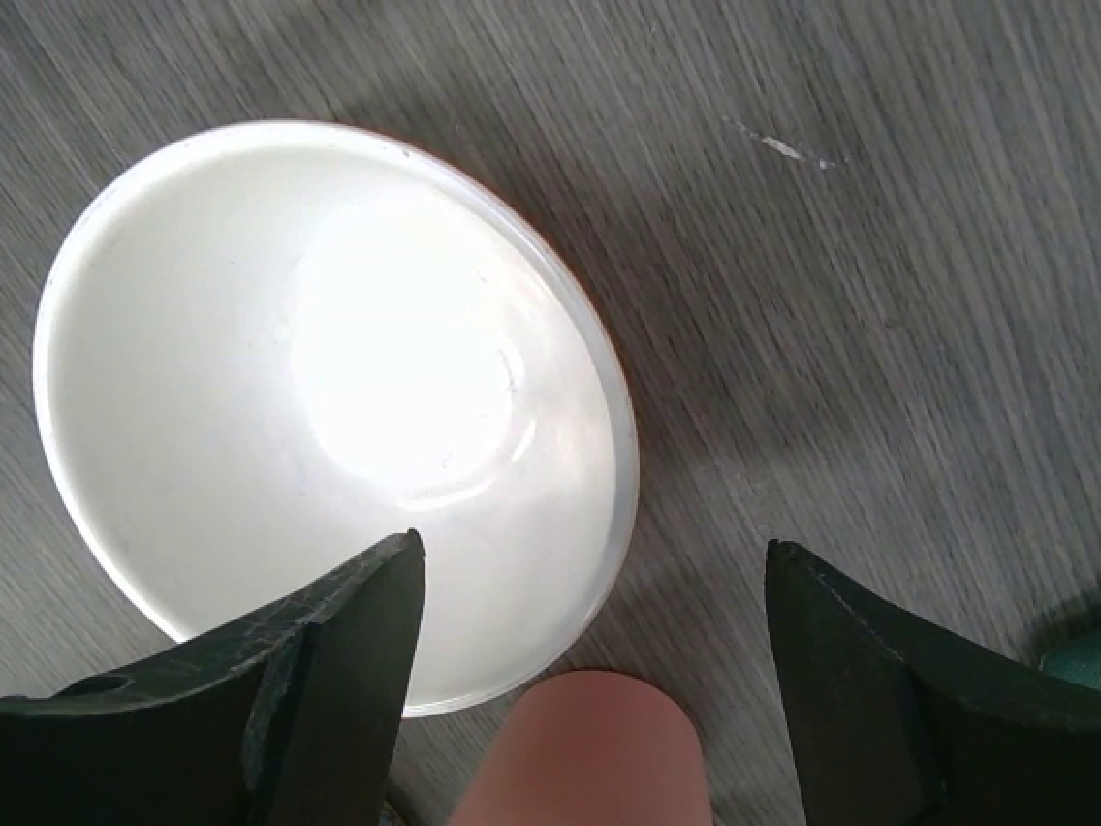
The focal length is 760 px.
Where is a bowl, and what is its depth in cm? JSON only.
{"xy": [313, 349], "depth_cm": 18.0}
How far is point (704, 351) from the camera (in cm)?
18.2
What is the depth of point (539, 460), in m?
0.179
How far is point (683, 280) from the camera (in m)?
0.176
